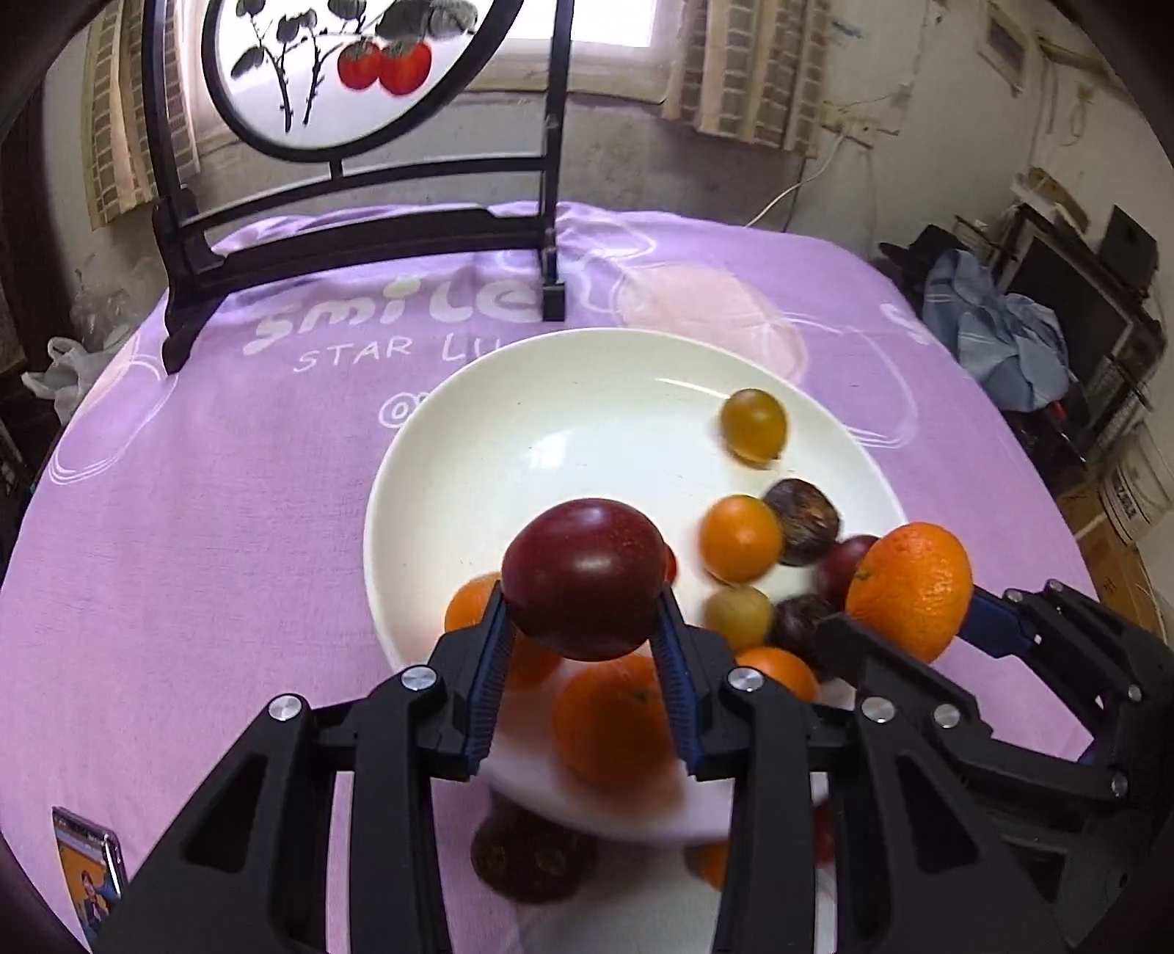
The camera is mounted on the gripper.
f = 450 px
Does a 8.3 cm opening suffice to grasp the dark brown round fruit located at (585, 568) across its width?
yes

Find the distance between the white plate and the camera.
24.4 cm

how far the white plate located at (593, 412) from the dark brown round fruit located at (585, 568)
15.7 cm

